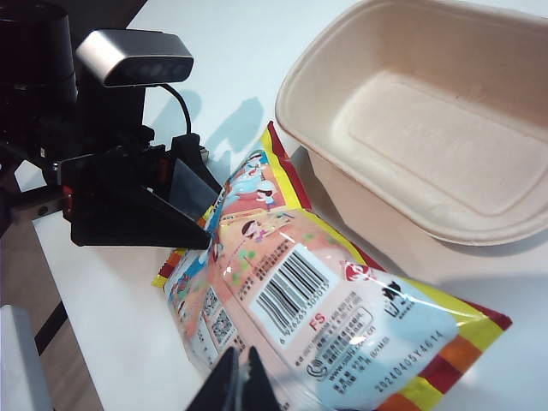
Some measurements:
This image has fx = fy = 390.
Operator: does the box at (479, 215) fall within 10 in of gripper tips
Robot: yes
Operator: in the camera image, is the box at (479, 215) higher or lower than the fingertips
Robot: higher
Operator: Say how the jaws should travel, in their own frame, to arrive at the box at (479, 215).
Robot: right by 4.3 in, down by 1.1 in and forward by 4.2 in
